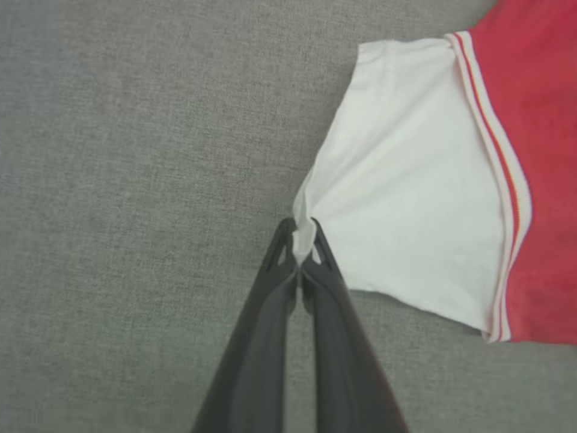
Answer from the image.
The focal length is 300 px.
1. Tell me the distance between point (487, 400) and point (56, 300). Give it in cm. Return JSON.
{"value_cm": 21.1}
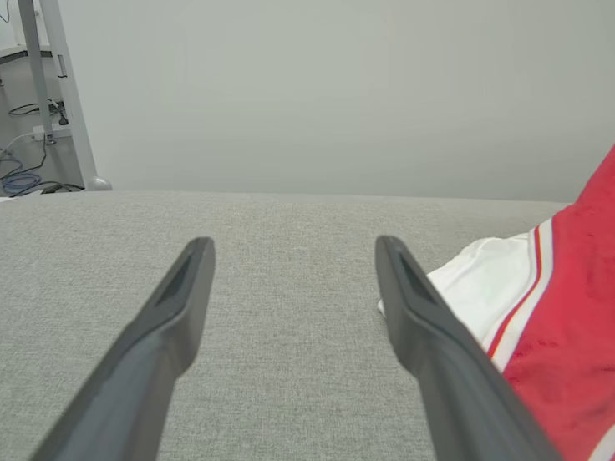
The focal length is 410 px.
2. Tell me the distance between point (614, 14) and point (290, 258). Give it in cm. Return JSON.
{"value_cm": 56.1}
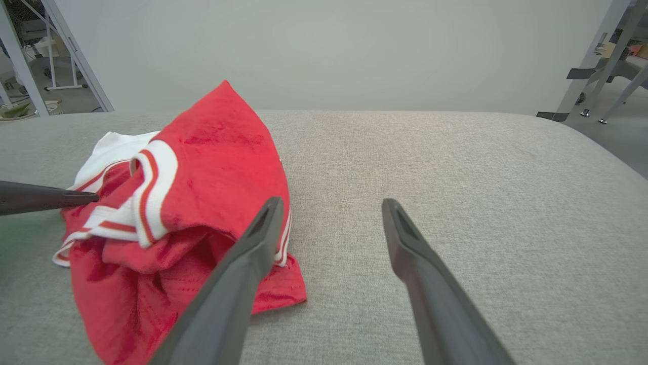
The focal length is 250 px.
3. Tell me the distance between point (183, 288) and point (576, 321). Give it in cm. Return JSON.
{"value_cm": 22.9}
